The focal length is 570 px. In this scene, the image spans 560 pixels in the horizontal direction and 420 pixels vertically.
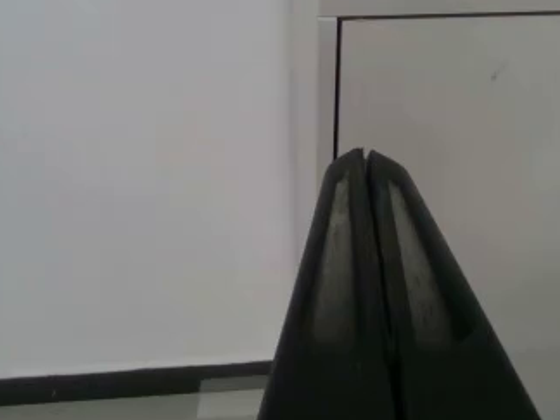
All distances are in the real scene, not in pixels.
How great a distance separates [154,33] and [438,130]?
0.340 metres

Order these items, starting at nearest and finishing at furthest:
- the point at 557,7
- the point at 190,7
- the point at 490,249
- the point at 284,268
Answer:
the point at 557,7 → the point at 490,249 → the point at 190,7 → the point at 284,268

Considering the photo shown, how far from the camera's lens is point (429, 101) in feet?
0.948

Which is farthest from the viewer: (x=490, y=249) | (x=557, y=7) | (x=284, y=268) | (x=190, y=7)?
(x=284, y=268)

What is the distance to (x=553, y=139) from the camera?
0.312 metres

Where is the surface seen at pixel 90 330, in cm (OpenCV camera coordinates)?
(-25.9, 16.7, 80.3)

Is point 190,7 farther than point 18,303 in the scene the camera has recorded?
No

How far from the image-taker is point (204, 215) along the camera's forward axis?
0.680 metres

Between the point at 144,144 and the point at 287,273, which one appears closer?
the point at 144,144

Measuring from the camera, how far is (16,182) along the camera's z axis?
2.099 feet

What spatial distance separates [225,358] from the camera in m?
0.863

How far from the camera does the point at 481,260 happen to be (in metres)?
0.371

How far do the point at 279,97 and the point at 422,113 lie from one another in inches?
11.99

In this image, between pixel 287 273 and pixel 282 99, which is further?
pixel 287 273

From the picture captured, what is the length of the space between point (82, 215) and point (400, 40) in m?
0.505

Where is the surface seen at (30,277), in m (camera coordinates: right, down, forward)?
(-0.311, 0.084, 0.731)

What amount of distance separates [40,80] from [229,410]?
1.839 feet

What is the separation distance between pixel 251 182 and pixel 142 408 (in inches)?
17.64

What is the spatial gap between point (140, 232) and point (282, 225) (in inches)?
6.71

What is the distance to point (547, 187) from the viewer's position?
33.5 centimetres

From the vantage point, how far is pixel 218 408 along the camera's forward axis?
0.885 meters

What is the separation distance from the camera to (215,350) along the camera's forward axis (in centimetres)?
85.0

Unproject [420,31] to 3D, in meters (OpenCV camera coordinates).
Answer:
(0.068, -0.085, 0.264)
